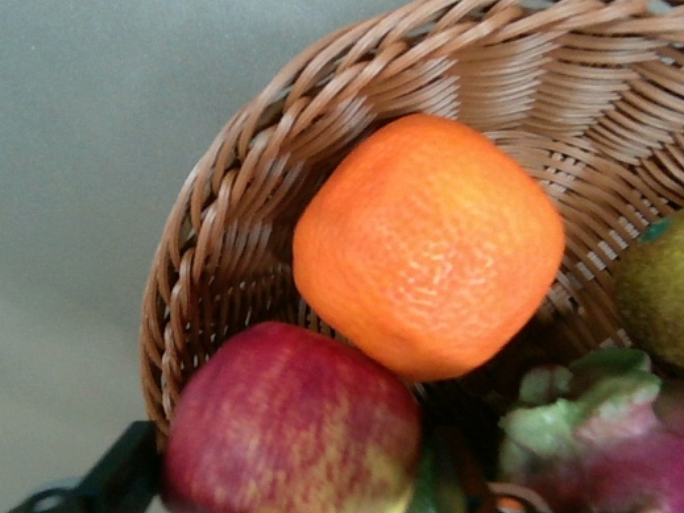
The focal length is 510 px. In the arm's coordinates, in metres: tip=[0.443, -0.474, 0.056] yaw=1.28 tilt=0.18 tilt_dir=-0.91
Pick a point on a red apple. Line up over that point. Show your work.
Red apple: at (287, 445)
Where the gripper would land: (297, 458)
Error right in the image ≈ 0.005 m
Error up in the image ≈ 0.029 m
Image right, in the arm's axes = (cos(yaw), sin(yaw)) = (cos(1.28), sin(1.28)) = (0.287, 0.958)
Image up, in the arm's axes = (-sin(yaw), cos(yaw)) = (-0.958, 0.287)
Move = error right · image right + error up · image up = 0.005 · (0.287, 0.958) + 0.029 · (-0.958, 0.287) = (-0.026, 0.013) m
Goal = tip + move = (0.443, -0.474) + (-0.026, 0.013) = (0.417, -0.461) m
Length of the move = √((-0.026)² + 0.013²) = 0.029 m
Lined up before moving (within 0.02 m)? 0.029 ≥ 0.02, so no
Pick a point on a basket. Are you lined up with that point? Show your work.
Basket: at (200, 260)
Where the gripper would land: (297, 458)
Error right in the image ≈ -0.024 m
Error up in the image ≈ 0.066 m
Image right, in the arm's axes = (cos(yaw), sin(yaw)) = (cos(1.28), sin(1.28)) = (0.287, 0.958)
Image up, in the arm's axes = (-sin(yaw), cos(yaw)) = (-0.958, 0.287)
Move = error right · image right + error up · image up = -0.024 · (0.287, 0.958) + 0.066 · (-0.958, 0.287) = (-0.070, -0.004) m
Goal = tip + move = (0.443, -0.474) + (-0.070, -0.004) = (0.373, -0.478) m
Length of the move = √((-0.070)² + (-0.004)²) = 0.070 m
Lined up (within 0.02 m)? 0.070 ≥ 0.02, so no
